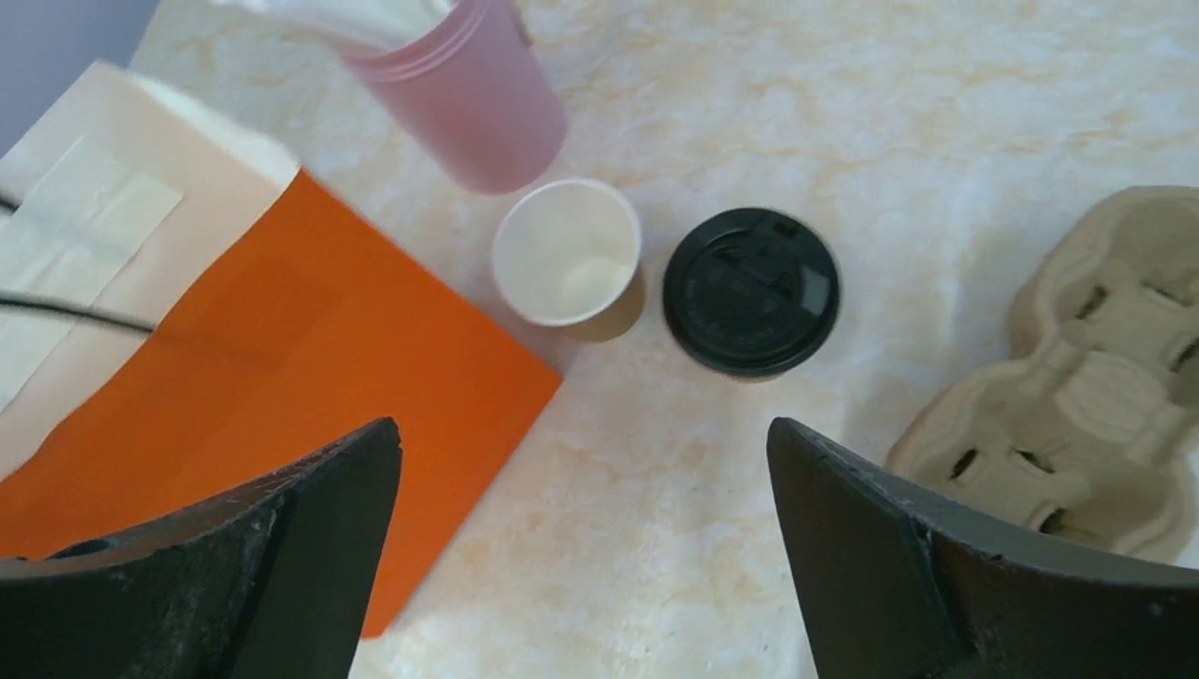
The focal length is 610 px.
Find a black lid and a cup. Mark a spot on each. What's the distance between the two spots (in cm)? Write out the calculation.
Black lid: at (751, 290), depth ~ 30.5 cm
Cup: at (567, 236), depth ~ 39.8 cm
Gap across the image ~ 10.6 cm
Depth gap = 39.8 - 30.5 = 9.3 cm
Total distance = sqrt(gap across the image**2 + depth gap**2) = sqrt(10.6**2 + 9.3**2) = 14.1 cm
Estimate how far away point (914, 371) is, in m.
0.368
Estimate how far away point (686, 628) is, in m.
0.362
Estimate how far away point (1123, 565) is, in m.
0.066
